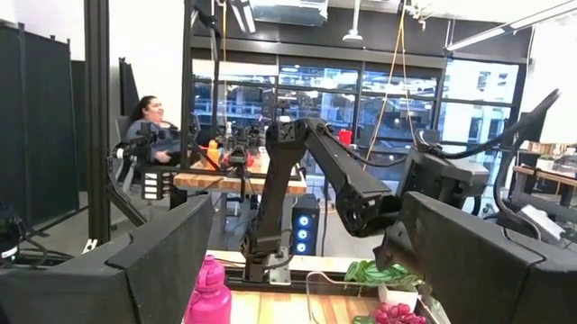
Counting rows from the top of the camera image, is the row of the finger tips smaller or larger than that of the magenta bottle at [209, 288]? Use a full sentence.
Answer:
The row number is smaller for the finger tips.
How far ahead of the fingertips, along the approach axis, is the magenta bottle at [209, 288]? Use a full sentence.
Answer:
The remaining forward travel before the fingers are even with the magenta bottle at [209, 288] is 9.4 in.
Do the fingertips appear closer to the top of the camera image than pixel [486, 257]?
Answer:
Yes.
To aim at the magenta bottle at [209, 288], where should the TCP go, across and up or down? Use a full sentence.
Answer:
To center the magenta bottle at [209, 288] on the tool axis, the gripper moves 4.9 in left and 10.7 in down.
